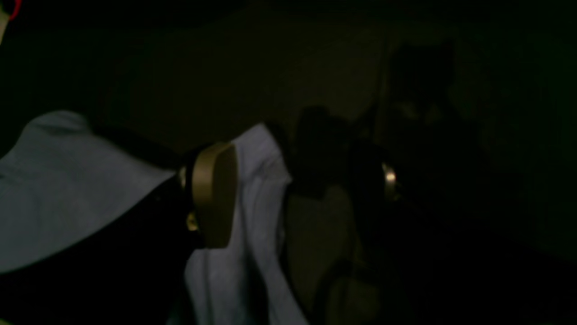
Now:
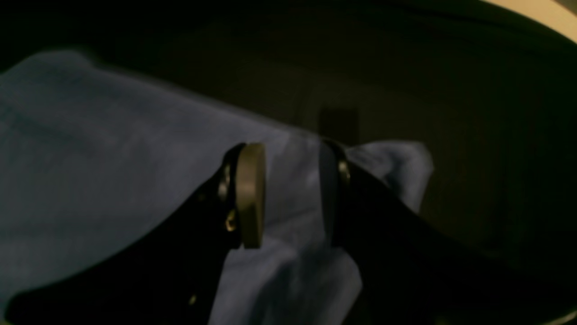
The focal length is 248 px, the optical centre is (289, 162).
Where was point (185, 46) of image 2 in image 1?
[221, 42]
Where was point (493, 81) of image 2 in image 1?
out of view
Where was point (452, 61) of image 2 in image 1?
out of view
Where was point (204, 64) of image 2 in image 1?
[244, 59]
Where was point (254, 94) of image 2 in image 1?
[307, 80]
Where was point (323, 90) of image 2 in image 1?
[399, 52]
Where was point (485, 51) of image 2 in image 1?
out of view
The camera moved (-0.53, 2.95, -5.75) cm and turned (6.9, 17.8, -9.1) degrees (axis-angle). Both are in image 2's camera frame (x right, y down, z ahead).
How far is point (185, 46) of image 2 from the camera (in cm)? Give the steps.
In image 1: (221, 42)
Lens distortion: small
Without the rotation = (221, 42) rotated by (-6.9, -17.8, 9.1) degrees = (155, 48)
Parallax in x = 155 - 185 = -30 px
Pixels from centre = 155 - 289 = -134 px
Depth = (focal length * move right - pixels from centre * move ahead) / parallax = (248 * (-0.53) - (-134) * (-5.75)) / (-30) = (-131.44 - 770.5) / (-30) = -901.94 / (-30) = 30.1 cm
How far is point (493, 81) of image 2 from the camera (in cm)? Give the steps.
In image 1: out of view, so can't triangulate
Depth by eye ≈ 29.3 cm
